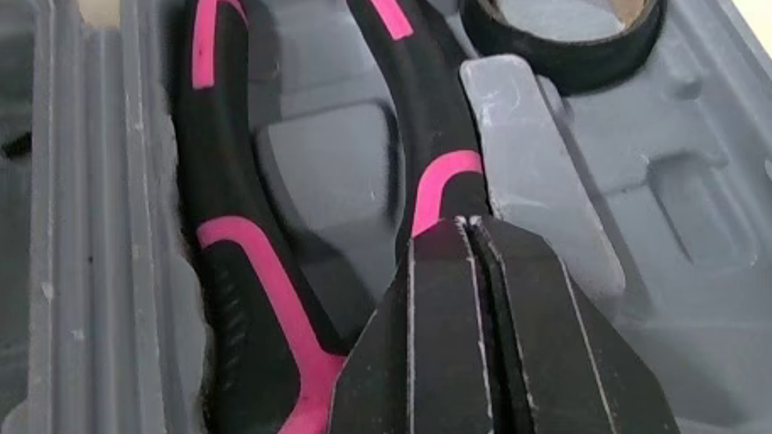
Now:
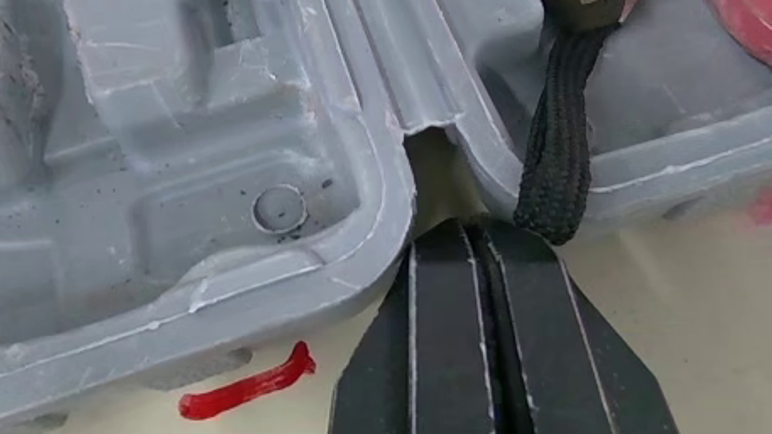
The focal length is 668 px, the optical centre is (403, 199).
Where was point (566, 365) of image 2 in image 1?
on the gripper
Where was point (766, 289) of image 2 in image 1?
out of view
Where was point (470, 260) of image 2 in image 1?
on the gripper
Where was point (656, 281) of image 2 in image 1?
out of view
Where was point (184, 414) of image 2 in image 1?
out of view
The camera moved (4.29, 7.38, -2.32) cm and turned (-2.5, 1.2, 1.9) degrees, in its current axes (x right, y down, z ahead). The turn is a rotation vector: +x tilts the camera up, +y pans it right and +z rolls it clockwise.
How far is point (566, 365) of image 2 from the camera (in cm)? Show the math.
Same point in image 1: it moves with the camera, so can't triangulate
Depth by eye ≈ 6.1 cm
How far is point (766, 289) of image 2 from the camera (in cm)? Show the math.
Same point in image 1: out of view, so can't triangulate
Depth by eye ≈ 10.2 cm
